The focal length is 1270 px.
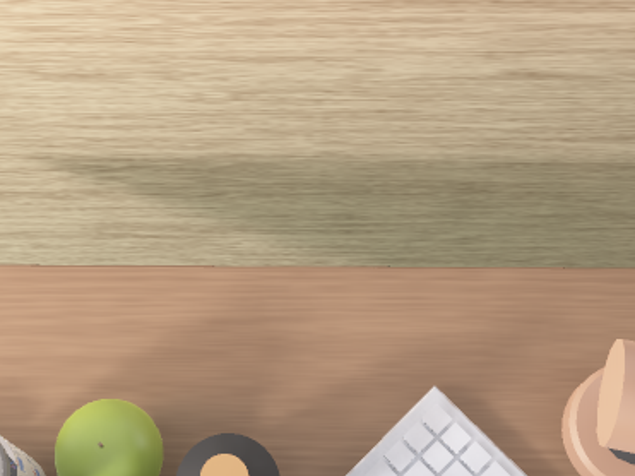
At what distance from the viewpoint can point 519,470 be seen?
36.15 inches

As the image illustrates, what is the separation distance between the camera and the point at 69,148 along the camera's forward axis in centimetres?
115.8

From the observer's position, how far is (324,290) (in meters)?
0.969

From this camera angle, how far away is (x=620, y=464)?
2.949 feet

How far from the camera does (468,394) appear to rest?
37.29 inches
